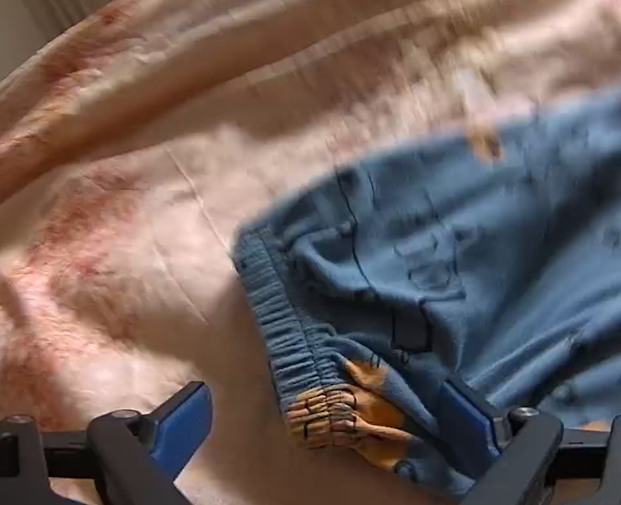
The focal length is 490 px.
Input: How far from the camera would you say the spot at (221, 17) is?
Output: 34.7 cm
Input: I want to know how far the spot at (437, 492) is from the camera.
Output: 13.9 cm
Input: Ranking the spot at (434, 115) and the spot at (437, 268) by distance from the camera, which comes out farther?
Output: the spot at (434, 115)
